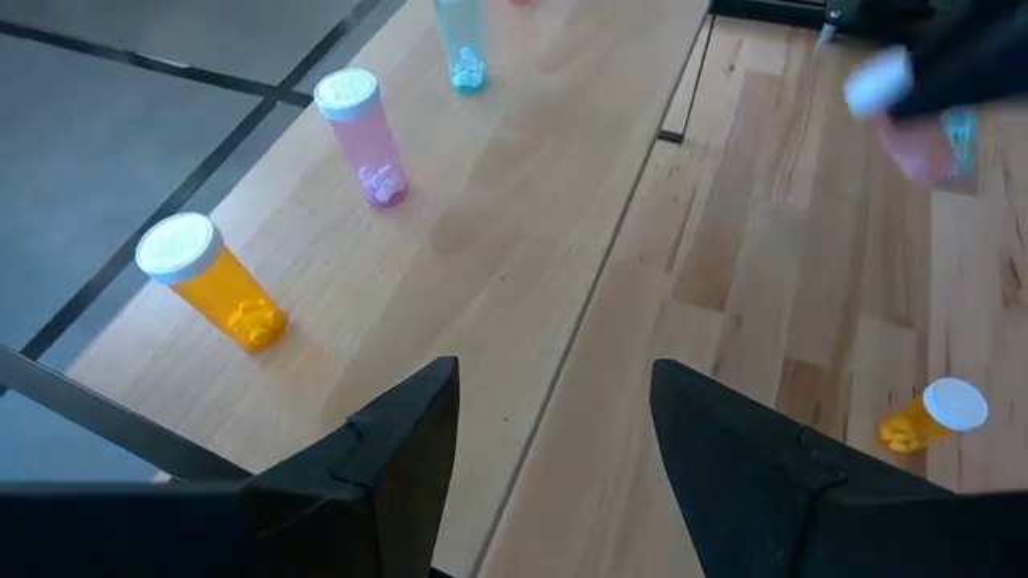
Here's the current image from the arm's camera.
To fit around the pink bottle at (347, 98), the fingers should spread 23 mm.
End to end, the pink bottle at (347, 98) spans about 64 mm.
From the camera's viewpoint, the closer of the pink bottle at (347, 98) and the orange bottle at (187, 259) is the orange bottle.
